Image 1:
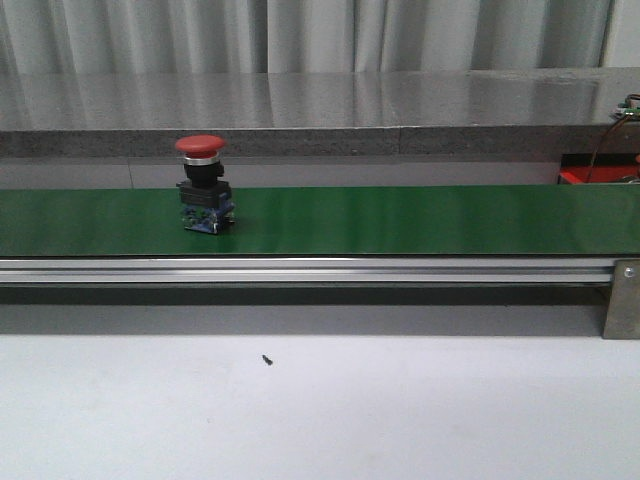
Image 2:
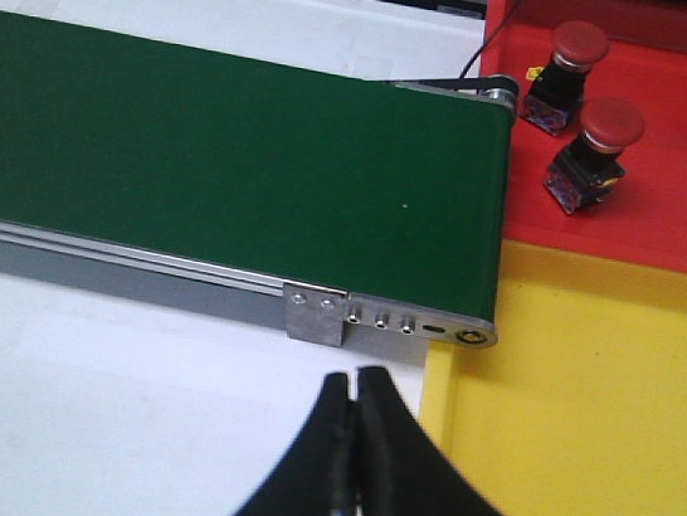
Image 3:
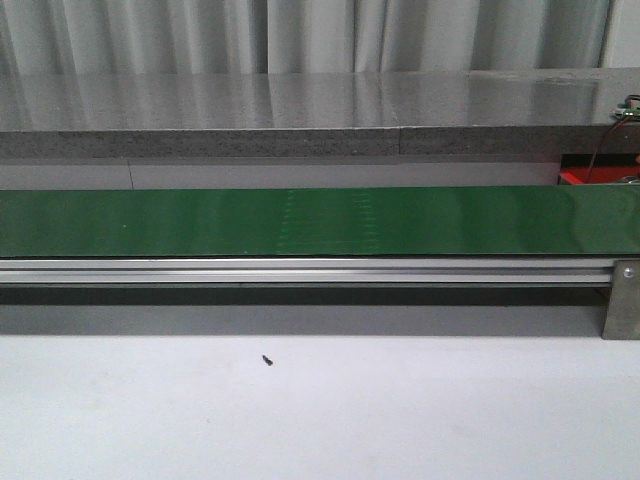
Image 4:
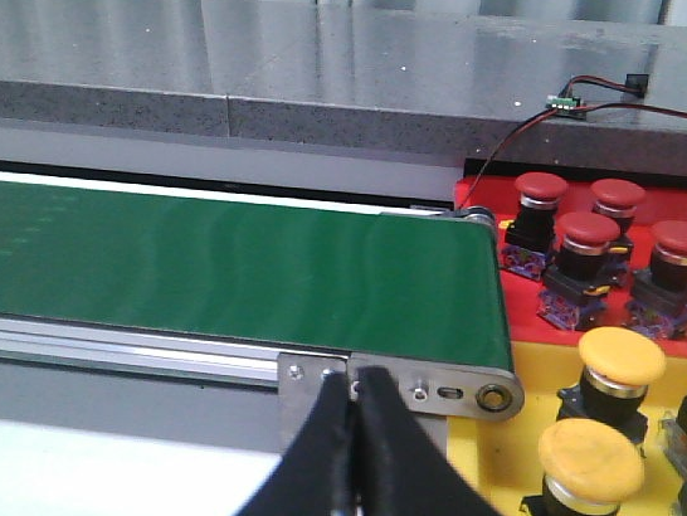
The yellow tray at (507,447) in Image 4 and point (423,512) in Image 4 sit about 28.6 cm from each other.
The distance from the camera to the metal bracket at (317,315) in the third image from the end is 34.2 cm.
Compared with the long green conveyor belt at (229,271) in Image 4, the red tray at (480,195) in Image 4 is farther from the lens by 22.4 cm.
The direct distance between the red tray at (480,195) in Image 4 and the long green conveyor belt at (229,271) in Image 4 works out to 30.2 cm.
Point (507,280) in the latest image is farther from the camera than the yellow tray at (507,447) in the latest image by 14.6 cm.
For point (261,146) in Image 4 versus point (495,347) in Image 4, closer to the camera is point (495,347) in Image 4.
